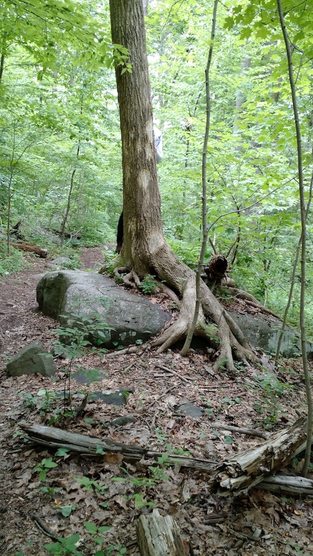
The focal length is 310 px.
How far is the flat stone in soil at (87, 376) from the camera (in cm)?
274.6
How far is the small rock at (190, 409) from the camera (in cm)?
334.4
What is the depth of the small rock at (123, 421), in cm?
302.1
